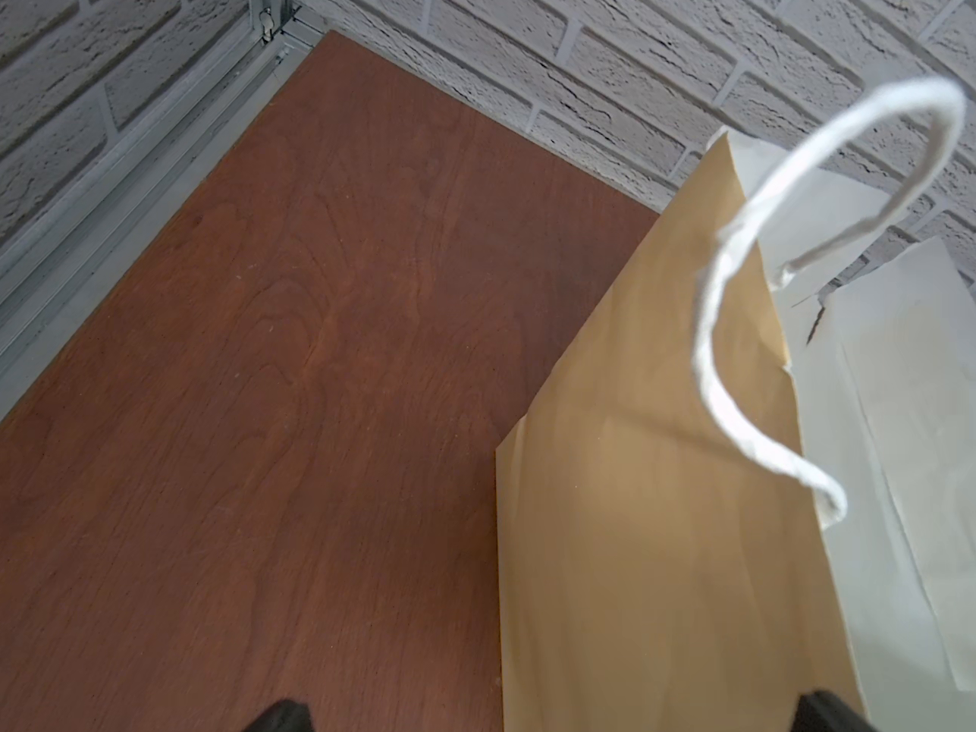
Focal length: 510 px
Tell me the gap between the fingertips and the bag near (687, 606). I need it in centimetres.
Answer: 8.3cm
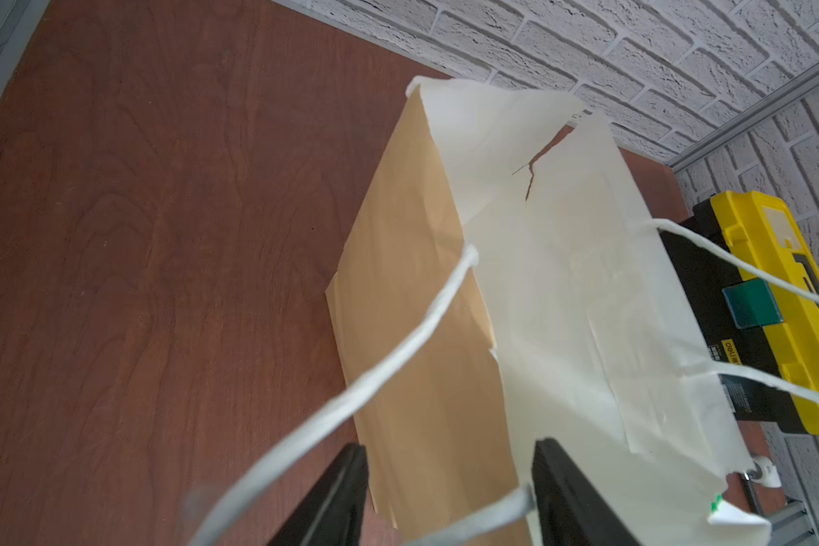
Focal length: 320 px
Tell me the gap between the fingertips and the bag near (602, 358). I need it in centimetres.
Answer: 15.2cm
